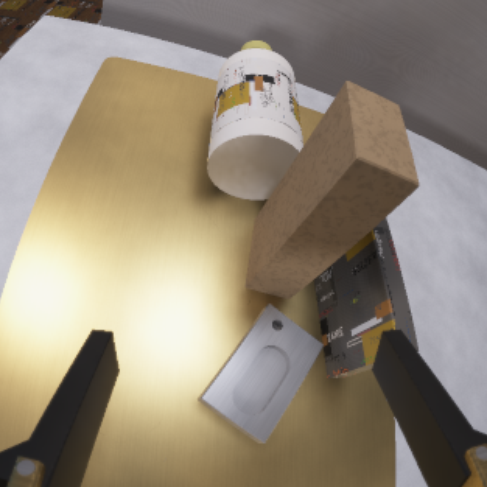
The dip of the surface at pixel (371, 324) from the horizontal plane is 90°.
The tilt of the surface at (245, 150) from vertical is 0°.
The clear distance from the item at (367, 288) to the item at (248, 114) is 0.04m.
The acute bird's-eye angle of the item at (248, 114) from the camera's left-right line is 88°.
